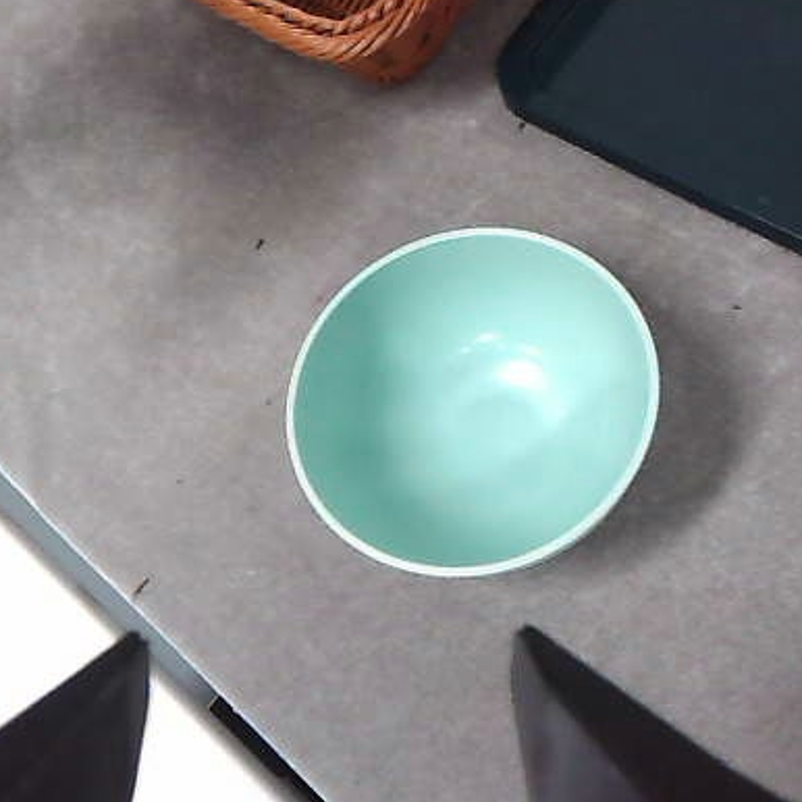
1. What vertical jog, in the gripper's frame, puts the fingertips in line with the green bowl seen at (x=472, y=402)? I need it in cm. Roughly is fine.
Down 4 cm.
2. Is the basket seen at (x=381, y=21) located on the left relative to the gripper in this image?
No.
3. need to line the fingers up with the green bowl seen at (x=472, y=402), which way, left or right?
Right.
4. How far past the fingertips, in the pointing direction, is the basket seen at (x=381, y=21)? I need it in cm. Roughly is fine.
28 cm.
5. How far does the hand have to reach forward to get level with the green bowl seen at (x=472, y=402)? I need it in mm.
232 mm.
